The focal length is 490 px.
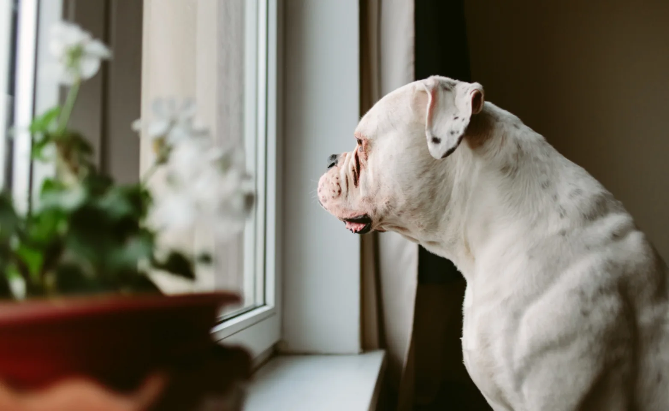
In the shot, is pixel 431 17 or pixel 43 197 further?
pixel 431 17

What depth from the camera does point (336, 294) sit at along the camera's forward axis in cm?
137

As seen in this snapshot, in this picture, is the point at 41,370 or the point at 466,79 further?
the point at 466,79

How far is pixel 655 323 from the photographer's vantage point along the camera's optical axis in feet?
2.24

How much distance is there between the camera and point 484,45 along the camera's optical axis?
215 cm

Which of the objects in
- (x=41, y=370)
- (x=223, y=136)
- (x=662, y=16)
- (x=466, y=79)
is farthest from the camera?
(x=662, y=16)

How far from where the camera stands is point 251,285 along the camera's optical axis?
129 cm

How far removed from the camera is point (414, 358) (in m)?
1.45

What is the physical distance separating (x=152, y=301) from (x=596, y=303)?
1.93 ft

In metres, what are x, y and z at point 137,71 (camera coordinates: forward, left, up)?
(0.62, 0.25, 0.17)

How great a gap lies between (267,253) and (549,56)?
5.15 feet

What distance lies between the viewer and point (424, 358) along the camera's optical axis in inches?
70.2

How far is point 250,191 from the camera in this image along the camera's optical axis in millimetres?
361

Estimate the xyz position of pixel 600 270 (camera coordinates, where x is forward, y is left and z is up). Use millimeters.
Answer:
(674, -364, -89)

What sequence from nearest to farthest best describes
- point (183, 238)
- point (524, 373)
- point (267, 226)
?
point (183, 238) → point (524, 373) → point (267, 226)

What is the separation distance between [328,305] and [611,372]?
0.82 meters

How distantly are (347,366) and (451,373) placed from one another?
0.83 m

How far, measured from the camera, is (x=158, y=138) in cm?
34

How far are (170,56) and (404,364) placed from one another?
967 mm

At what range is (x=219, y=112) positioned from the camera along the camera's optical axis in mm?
1049

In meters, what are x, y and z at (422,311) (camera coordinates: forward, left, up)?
(1.83, -0.33, -0.39)

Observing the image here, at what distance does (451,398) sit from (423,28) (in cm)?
135

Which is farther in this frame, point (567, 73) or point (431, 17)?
point (567, 73)
